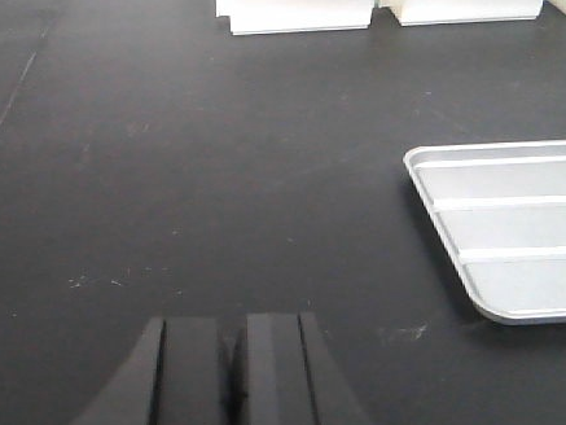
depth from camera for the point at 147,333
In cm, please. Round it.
Depth: 11 cm.
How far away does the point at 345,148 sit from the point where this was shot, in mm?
It's roughly 426 mm from the lens.
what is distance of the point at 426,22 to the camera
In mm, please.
597 mm, roughly.
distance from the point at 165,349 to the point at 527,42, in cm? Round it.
I get 54 cm.
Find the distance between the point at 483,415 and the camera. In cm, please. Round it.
That's 27 cm.
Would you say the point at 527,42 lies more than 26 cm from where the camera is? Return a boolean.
true
